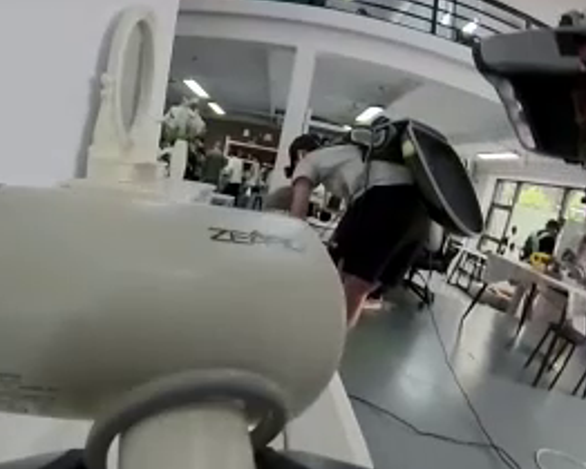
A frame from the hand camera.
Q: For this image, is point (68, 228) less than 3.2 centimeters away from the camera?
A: no
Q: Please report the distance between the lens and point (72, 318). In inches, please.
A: 2.3 inches
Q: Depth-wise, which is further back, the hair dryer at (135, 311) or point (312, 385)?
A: point (312, 385)
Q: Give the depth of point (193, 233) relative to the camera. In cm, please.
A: 7.9 centimeters
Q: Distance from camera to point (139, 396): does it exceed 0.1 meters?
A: no
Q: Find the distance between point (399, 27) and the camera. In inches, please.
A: 141.9 inches
